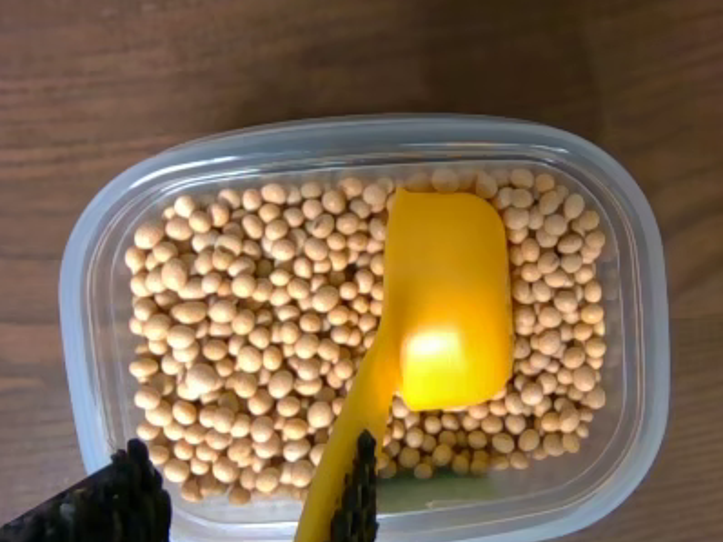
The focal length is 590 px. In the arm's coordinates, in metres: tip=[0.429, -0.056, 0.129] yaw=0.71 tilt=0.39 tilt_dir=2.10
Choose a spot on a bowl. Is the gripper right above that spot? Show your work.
Bowl: at (449, 517)
Where the gripper would land: (425, 399)
Error right in the image: about 0.008 m
Error up in the image: about -0.037 m
Image right, in the arm's axes = (cos(yaw), sin(yaw)) = (cos(0.71), sin(0.71)) = (0.758, 0.652)
Image up, in the arm's axes = (-sin(yaw), cos(yaw)) = (-0.652, 0.758)
Move = error right * image right + error up * image up = 0.008 * (0.758, 0.652) + (-0.037) * (-0.652, 0.758) = (0.030, -0.023) m
New position = tip + move = (0.429, -0.056) + (0.030, -0.023) = (0.459, -0.079) m
Length of the move = sqrt(0.030^2 + (-0.023)^2) = 0.038 m
Lined up (within 0.02 m)? 0.038 >= 0.02, so no
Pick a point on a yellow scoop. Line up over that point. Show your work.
Yellow scoop: at (440, 351)
Where the gripper would land: (425, 399)
Error right in the image: about 0.003 m
Error up in the image: about 0.013 m
Image right, in the arm's axes = (cos(yaw), sin(yaw)) = (cos(0.71), sin(0.71)) = (0.758, 0.652)
Image up, in the arm's axes = (-sin(yaw), cos(yaw)) = (-0.652, 0.758)
Move = error right * image right + error up * image up = 0.003 * (0.758, 0.652) + 0.013 * (-0.652, 0.758) = (-0.006, 0.012) m
New position = tip + move = (0.429, -0.056) + (-0.006, 0.012) = (0.423, -0.044) m
Length of the move = sqrt((-0.006)^2 + 0.012^2) = 0.013 m
Already lined up (within 0.02 m)? 0.013 < 0.02, so yes
